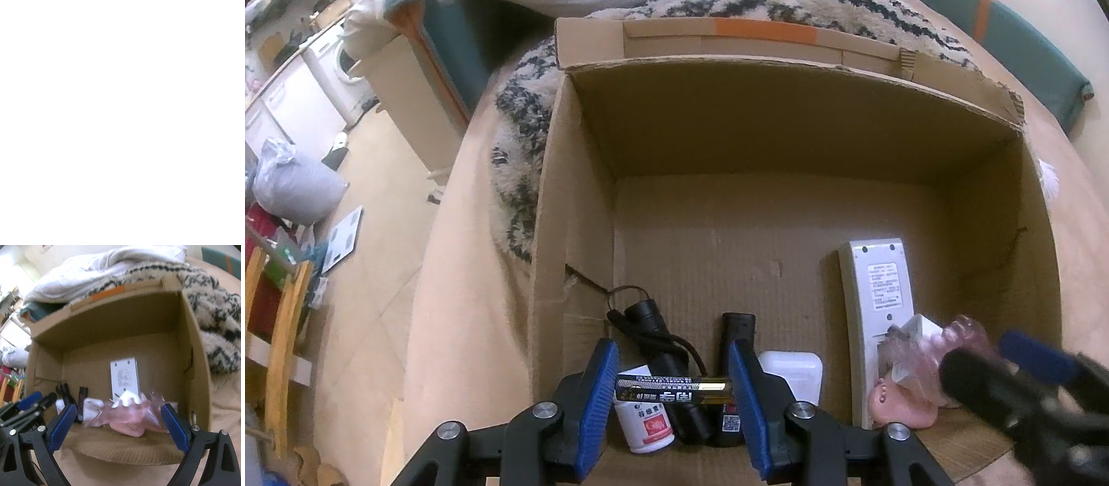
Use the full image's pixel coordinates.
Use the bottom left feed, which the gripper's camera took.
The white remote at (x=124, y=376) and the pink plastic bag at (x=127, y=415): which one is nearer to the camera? the pink plastic bag
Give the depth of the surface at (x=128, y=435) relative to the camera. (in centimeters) about 15.0 centimeters
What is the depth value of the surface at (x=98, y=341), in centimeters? about 23.7 centimeters
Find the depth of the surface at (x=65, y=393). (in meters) about 0.229 meters
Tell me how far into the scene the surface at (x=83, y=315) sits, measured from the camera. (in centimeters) about 15.3 centimeters
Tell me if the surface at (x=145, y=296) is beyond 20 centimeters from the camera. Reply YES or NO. NO
